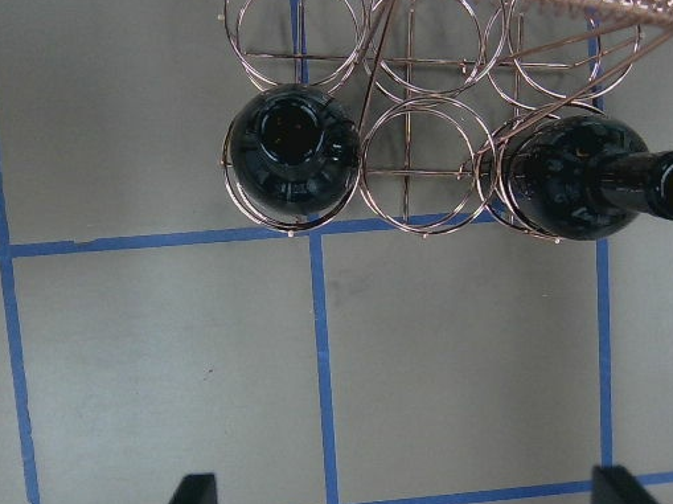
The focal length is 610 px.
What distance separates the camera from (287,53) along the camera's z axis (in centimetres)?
48.0

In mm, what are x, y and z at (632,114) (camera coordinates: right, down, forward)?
(243, -113, 491)

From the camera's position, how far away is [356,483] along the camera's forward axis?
1.684 ft

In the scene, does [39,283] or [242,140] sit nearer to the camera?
[242,140]

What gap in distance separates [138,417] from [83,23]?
12.34 inches

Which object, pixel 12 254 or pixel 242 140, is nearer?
pixel 242 140

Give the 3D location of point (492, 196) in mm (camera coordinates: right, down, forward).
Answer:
(106, -38, 411)

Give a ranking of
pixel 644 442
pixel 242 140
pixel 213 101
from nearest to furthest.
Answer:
pixel 242 140, pixel 213 101, pixel 644 442

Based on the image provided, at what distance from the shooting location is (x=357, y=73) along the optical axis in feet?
1.594

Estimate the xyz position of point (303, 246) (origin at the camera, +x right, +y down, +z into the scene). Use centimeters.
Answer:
(-2.7, -0.4, 49.5)

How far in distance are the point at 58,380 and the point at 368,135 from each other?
31.5cm

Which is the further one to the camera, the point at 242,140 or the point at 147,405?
the point at 147,405

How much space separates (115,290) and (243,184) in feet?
0.710

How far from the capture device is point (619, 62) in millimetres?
466

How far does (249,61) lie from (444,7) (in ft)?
0.526

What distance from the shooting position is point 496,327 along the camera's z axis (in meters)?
0.504

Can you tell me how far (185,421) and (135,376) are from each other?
2.16 inches

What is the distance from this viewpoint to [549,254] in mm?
500

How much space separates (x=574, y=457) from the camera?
51.6 centimetres

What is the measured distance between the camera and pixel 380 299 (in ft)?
1.640

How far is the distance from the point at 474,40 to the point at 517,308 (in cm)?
22.1

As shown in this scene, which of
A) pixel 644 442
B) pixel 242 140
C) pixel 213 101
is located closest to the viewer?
pixel 242 140

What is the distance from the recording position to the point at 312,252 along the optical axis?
1.624ft
